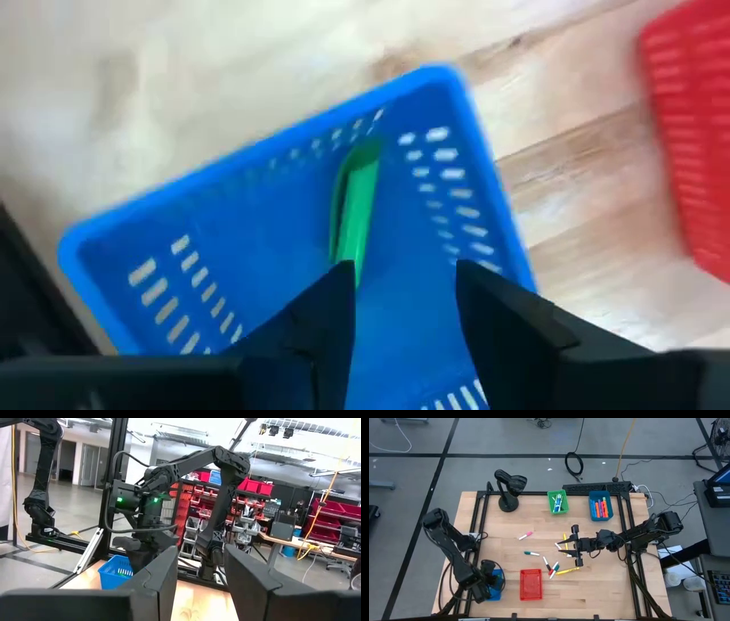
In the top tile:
Left or right of the gripper: the green marker located at <356, 205>?
Left.
In the approach direction, what's the distance between the fingertips and the green marker located at <356, 205>?
About 1.8 in.
As viewed from the wrist camera, by how much is the green marker located at <356, 205> above or below the gripper's line?
0.2 in up.
